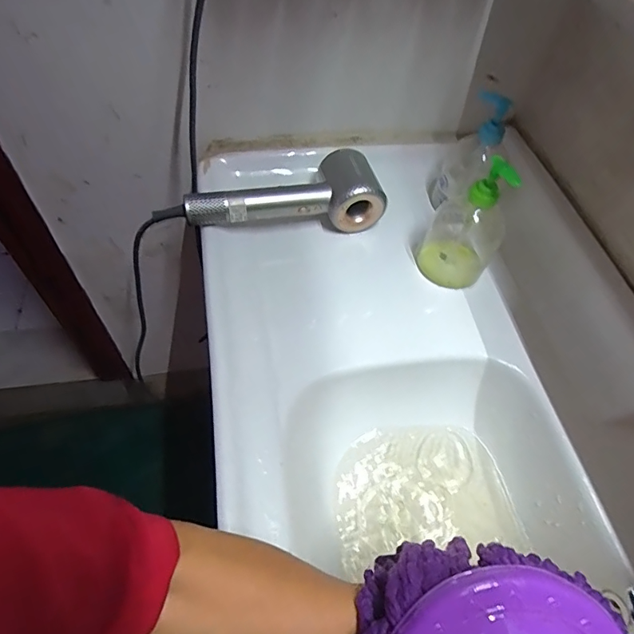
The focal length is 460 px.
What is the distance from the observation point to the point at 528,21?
57.3cm

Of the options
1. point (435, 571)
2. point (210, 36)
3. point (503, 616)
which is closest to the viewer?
point (503, 616)

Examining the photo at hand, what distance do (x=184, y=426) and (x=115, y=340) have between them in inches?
16.40

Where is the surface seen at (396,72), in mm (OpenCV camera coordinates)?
(108, -332, 620)

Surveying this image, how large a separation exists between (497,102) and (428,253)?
19.4cm

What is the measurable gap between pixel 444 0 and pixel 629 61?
22.2cm

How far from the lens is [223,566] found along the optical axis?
0.29 metres

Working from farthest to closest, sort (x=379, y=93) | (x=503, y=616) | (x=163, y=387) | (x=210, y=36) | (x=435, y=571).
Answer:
(x=163, y=387), (x=379, y=93), (x=210, y=36), (x=435, y=571), (x=503, y=616)

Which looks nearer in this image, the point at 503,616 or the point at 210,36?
the point at 503,616

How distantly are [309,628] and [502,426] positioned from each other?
1.141ft

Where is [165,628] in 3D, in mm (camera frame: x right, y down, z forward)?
(-92, 189, 276)

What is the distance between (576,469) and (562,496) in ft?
0.11

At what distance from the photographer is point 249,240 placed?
1.924ft

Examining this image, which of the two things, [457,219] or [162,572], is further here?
[457,219]

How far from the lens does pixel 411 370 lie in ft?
1.75

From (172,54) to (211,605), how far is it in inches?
22.15

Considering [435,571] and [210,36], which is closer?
[435,571]

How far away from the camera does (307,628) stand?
291 mm

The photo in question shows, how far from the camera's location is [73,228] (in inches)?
29.29

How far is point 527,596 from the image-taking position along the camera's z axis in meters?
0.27

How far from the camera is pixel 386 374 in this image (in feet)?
1.74

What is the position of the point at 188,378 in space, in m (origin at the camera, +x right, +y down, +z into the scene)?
(-0.358, 0.170, 1.269)

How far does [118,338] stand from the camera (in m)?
1.02
